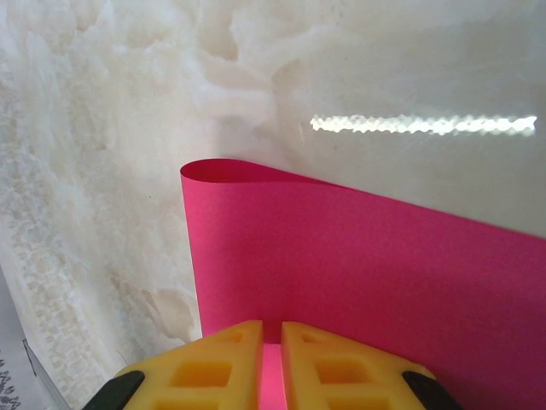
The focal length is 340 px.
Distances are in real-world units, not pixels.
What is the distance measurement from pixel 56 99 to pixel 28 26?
0.117 feet

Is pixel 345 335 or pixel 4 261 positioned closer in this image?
pixel 345 335

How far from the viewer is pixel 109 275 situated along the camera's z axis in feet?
0.588

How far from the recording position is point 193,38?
3.33 inches

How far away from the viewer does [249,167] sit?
0.275 feet

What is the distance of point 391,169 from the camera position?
0.198ft

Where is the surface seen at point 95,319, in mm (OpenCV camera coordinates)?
(-119, 75, 223)

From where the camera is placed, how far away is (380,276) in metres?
0.068

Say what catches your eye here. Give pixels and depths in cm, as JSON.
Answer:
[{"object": "paper", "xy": [358, 265], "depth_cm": 7.1}]

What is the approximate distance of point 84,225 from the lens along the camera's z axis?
0.604ft

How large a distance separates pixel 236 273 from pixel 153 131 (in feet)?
0.177

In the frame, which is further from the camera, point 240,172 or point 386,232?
point 240,172

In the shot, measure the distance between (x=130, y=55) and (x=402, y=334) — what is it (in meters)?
0.110

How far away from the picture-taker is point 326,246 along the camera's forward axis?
75 millimetres

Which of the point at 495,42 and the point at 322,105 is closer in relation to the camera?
the point at 495,42

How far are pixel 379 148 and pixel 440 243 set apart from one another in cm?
2.0

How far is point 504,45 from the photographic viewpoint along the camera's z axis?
0.148 ft

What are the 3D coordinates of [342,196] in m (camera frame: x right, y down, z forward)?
(0.014, -0.002, 0.069)
